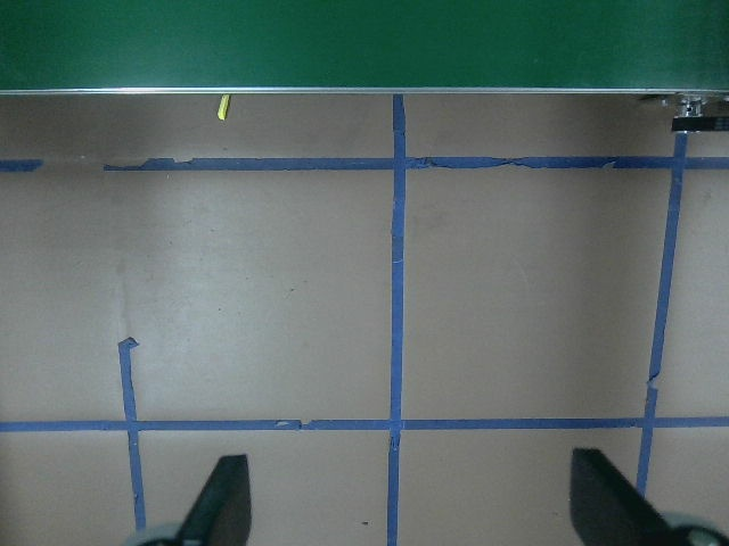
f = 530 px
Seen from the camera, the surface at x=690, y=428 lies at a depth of 0.495 meters.
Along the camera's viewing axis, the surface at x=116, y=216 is 0.453 meters out.
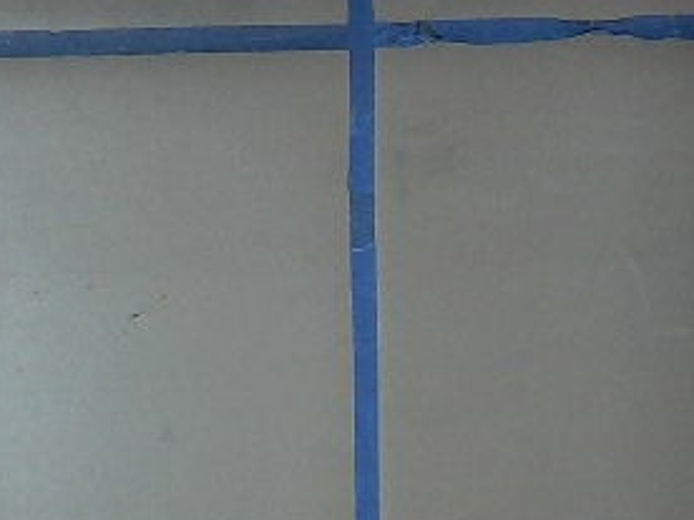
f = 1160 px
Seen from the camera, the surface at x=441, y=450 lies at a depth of 0.487 meters.
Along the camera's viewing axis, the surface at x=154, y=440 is 0.481 meters out.
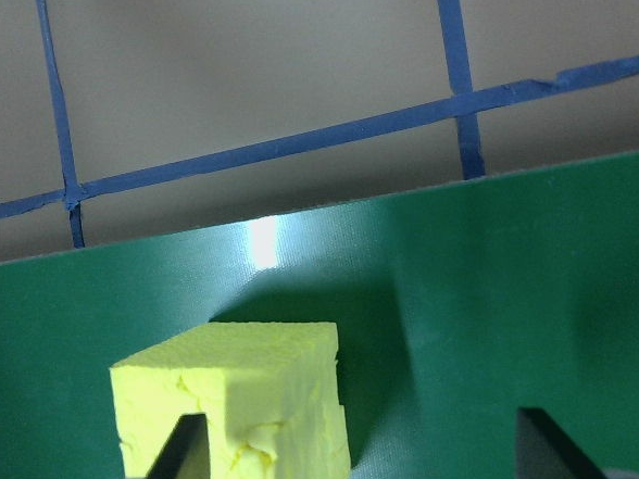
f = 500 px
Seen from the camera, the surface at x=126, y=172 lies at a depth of 0.306 meters.
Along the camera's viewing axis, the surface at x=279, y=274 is 0.205 meters out.
